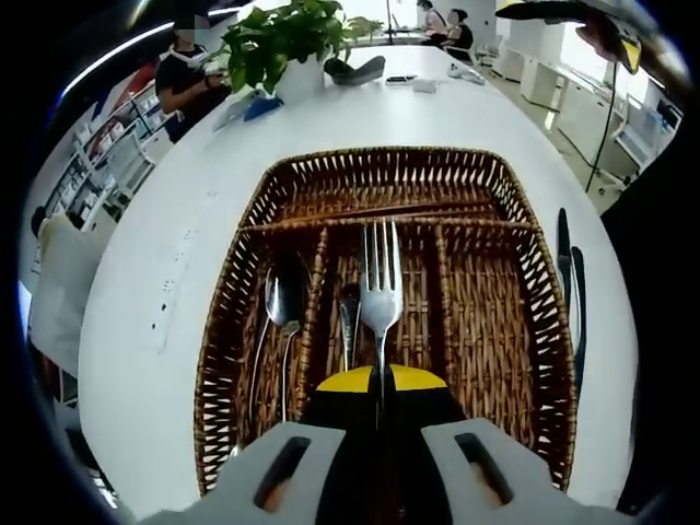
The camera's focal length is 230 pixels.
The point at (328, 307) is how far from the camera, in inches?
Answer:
Approximately 6.9 inches.
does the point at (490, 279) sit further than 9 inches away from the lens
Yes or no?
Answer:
No.
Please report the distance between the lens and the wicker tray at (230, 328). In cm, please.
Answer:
Approximately 15.9 centimeters.
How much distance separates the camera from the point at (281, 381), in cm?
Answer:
Approximately 15.4 centimeters.
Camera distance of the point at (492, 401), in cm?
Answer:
Approximately 13.2 centimeters.
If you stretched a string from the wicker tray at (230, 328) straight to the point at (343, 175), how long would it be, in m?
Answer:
Approximately 0.191 meters.
